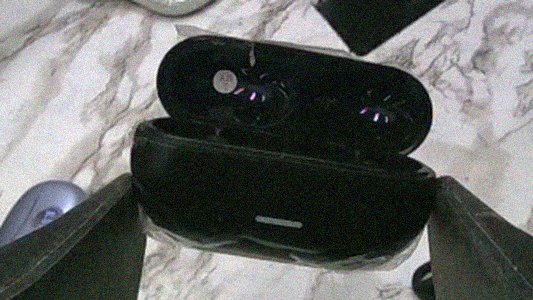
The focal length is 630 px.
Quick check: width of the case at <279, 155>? 6.4 cm
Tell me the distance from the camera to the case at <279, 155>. 12.8 cm
